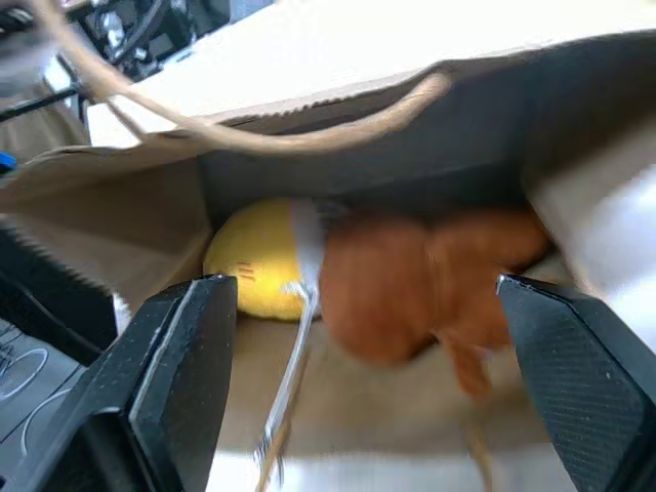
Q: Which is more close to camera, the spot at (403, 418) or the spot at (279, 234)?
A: the spot at (403, 418)
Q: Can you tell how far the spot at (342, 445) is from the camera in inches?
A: about 6.7 inches
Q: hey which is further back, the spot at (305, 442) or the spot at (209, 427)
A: the spot at (305, 442)
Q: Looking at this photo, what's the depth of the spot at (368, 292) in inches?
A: about 6.7 inches
